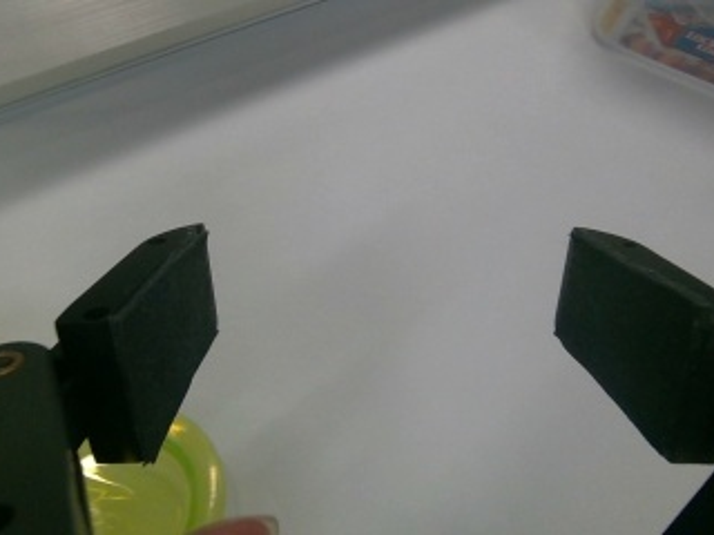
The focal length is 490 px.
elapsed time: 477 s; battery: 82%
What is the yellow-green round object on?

On a white surface.

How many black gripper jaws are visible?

There are two black gripper jaws visible.

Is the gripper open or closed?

The gripper is open.

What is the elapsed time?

The elapsed time is 477 s.

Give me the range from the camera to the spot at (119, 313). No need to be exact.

I'd estimate 7 cm.

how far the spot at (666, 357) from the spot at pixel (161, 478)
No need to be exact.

My estimate is 15 cm.

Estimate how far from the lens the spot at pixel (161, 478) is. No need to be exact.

Maybe 16 cm.

